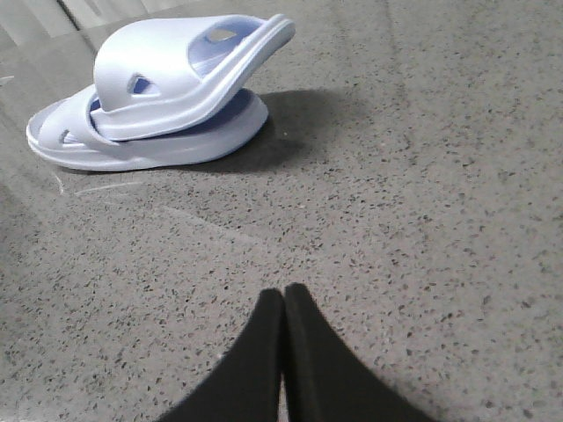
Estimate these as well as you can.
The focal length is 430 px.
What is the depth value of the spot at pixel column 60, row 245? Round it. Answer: 12 in.
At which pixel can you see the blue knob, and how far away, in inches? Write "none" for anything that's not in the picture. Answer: none
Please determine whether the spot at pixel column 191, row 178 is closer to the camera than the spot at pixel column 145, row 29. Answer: Nope.
